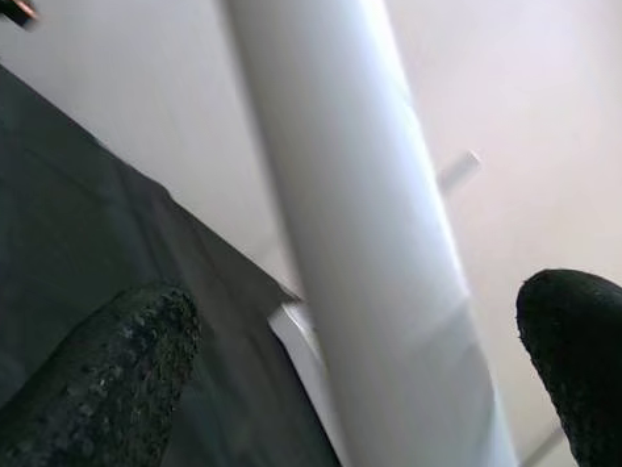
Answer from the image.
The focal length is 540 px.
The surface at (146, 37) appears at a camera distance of 79.9 centimetres.
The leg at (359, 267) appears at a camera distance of 9.1 centimetres.
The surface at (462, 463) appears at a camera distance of 8.3 centimetres.
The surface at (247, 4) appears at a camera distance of 9.8 centimetres.
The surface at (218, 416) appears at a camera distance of 44.5 centimetres.
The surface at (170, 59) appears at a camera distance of 82.0 centimetres.
